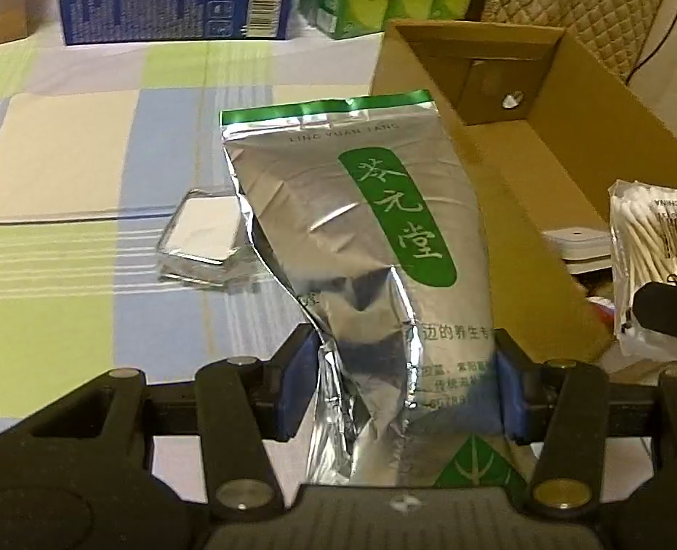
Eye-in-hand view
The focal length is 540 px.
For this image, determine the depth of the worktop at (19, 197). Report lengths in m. 0.422 m
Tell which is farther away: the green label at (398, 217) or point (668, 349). Point (668, 349)
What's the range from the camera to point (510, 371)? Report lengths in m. 0.122 m
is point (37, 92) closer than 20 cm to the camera No
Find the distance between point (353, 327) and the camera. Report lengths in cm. 13.9 cm
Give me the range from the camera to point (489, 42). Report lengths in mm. 485 mm
